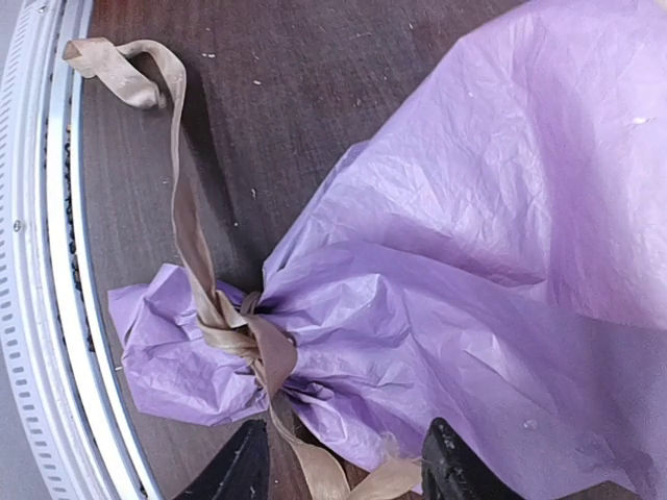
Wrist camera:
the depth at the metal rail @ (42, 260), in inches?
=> Around 8.5 in.
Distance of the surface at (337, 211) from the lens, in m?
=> Around 0.156 m.
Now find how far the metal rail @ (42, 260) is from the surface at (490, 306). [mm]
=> Around 311 mm.
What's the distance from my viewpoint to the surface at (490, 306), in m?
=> Around 0.126 m.
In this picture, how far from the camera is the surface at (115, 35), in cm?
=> Around 24.4 cm.
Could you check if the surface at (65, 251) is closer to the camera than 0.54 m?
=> Yes.
